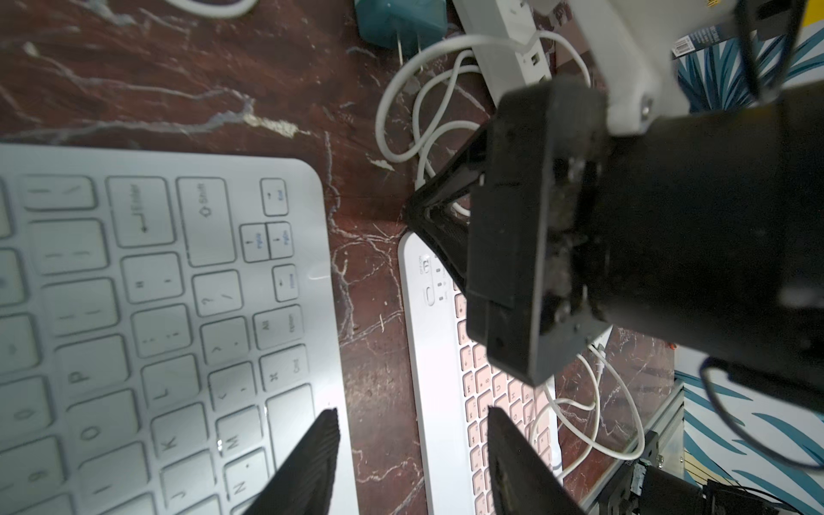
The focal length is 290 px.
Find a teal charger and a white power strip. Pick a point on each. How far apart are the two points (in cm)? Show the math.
Teal charger: pixel (407, 24), depth ≈ 13.5 cm
White power strip: pixel (502, 18), depth ≈ 16.7 cm
Gap in the image plane ≈ 6.1 cm
Depth gap = 16.7 − 13.5 = 3.2 cm
Distance = √(gap in the image plane² + depth gap²) = √(6.1² + 3.2²) = 6.9 cm
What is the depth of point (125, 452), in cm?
9.2
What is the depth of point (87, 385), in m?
0.087
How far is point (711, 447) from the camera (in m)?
0.556
